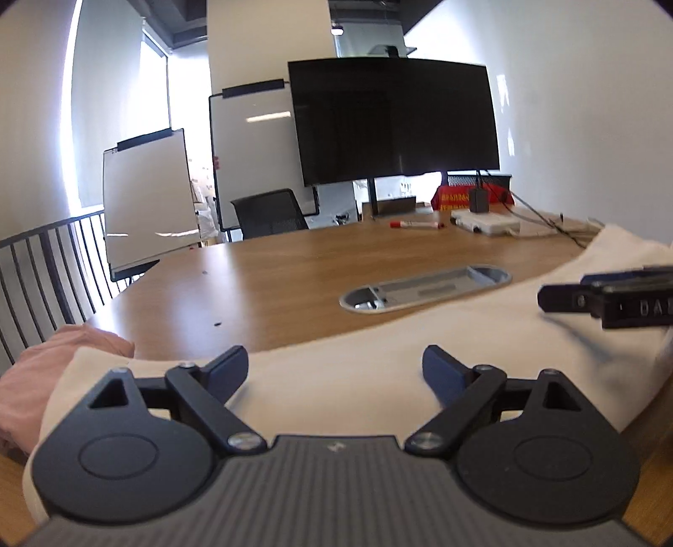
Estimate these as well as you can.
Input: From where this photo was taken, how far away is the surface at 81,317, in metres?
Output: 1.115
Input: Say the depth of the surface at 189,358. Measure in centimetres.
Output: 27.3
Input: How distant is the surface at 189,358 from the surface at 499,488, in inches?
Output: 11.4
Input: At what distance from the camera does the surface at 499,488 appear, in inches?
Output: 1.8
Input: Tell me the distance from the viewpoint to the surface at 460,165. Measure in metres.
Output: 1.560
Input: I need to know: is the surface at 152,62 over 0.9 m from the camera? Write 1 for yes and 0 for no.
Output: 1
